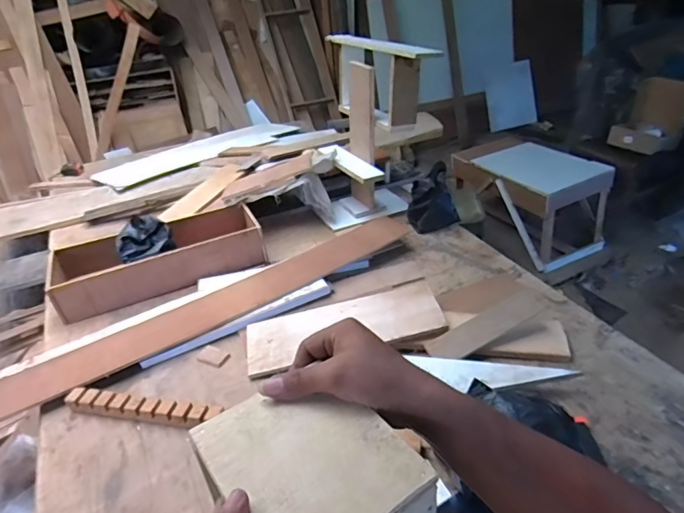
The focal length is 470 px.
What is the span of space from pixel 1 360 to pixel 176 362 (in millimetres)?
913

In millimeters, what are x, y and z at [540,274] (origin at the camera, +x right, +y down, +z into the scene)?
(1028, 93, 2363)

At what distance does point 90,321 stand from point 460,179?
2072 millimetres

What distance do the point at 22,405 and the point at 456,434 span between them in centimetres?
98.3

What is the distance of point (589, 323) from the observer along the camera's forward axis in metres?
1.074

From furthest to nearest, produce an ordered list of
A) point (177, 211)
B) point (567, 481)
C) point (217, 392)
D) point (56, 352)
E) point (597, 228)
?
point (597, 228), point (177, 211), point (56, 352), point (217, 392), point (567, 481)

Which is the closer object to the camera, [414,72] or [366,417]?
[366,417]

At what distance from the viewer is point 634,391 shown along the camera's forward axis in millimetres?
906

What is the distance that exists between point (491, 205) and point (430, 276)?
4.769ft

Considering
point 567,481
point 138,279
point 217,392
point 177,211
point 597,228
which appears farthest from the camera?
point 597,228

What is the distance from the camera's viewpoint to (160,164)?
6.812ft

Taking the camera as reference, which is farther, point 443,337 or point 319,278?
point 319,278

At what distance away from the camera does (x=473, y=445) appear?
0.358 m

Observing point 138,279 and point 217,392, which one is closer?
point 217,392

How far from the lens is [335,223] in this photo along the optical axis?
1.535 m

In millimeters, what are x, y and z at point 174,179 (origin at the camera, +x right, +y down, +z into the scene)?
(-657, -303, 1906)

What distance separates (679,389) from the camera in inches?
35.22

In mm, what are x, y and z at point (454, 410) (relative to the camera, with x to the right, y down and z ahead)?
(88, 121, 358)

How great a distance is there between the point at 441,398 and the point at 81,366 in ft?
3.177

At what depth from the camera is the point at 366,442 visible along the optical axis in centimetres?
34.3

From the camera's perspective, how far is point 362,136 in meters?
1.503

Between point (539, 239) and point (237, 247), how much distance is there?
5.426ft

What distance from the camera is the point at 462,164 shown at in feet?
8.639
